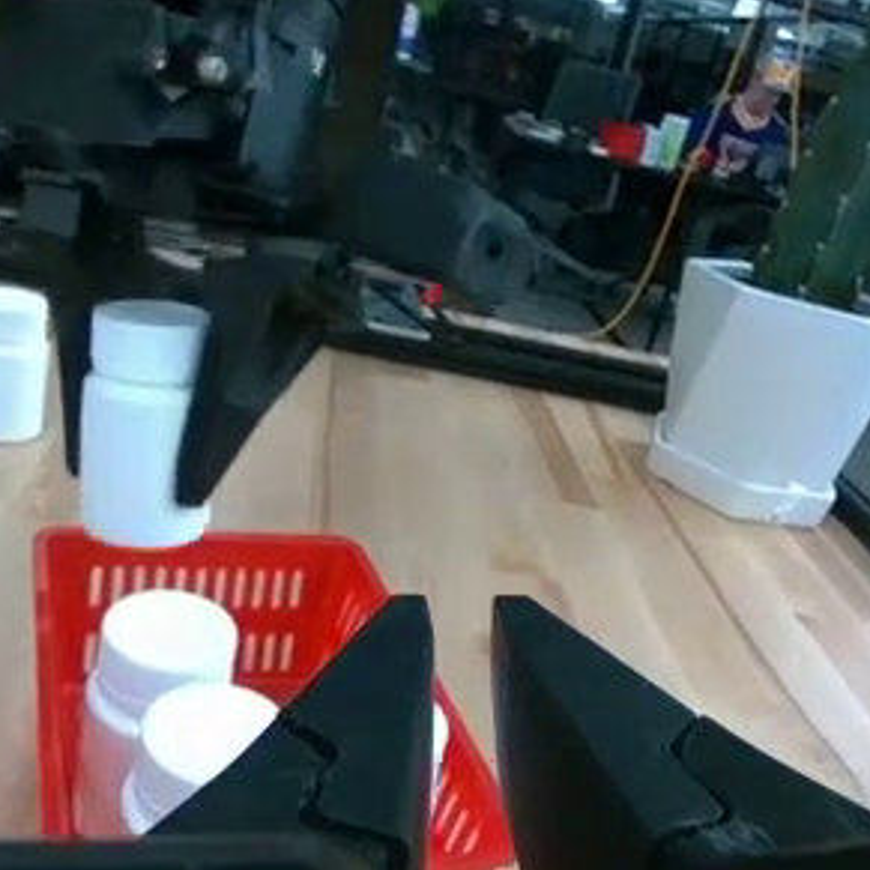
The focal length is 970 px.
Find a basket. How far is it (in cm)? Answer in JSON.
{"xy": [297, 590], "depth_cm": 35.9}
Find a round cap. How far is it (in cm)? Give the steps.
Position in the image: (145, 333)
Edges: (91, 342), (201, 342)
Apparent size = 201 - 91 = 110 px
Actual size ≈ 3.3 cm
Depth = focal length · actual size / apparent size = 970 · 3.3 / 110 = 29.1 cm
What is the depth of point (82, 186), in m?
0.293
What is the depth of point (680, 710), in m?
0.077
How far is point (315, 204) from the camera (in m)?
0.282
